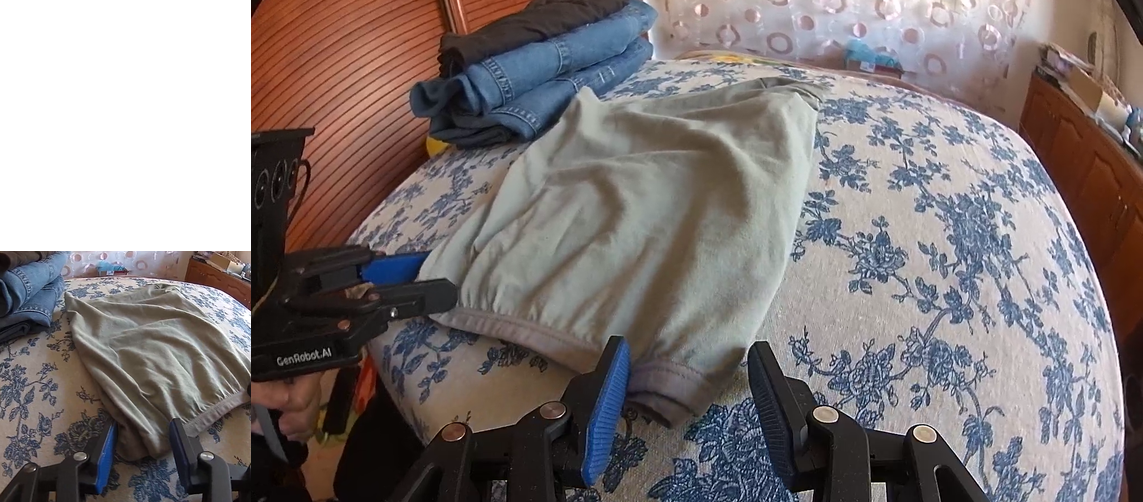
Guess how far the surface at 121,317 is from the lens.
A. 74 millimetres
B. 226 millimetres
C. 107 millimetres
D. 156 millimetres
B.
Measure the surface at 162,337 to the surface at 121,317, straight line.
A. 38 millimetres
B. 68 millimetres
B.
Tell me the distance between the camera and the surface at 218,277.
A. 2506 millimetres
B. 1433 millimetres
B.
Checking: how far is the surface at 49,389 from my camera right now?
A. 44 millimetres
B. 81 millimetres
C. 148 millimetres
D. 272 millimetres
C.
